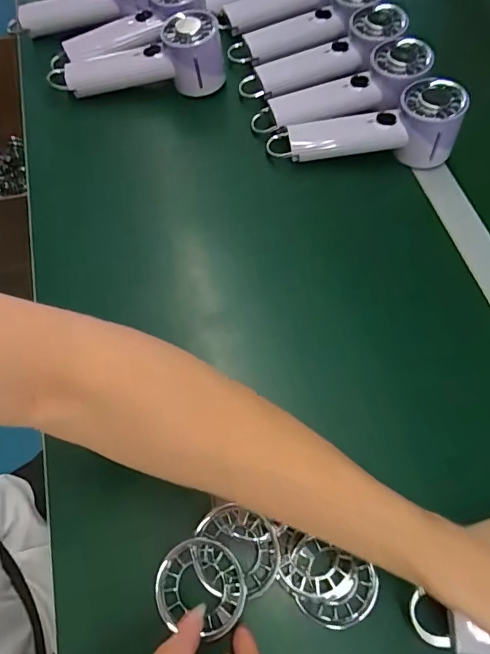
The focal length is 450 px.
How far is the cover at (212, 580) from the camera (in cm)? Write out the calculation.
Edges: (206, 537), (206, 641)
Physical span ≈ 6.8 cm
Span in pixels = 641 - 537 = 104 px
Distance = focal length × physical span / span in pixels = 450 × 6.8 / 104 = 29.4 cm
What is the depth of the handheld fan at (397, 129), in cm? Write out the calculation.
Edges: (269, 156), (464, 87)
Physical span ≈ 21.8 cm
Span in pixels = √((464 - 269)² + (156 - 87)²) = 207 px
Distance = focal length × physical span / span in pixels = 450 × 21.8 / 207 = 47.4 cm
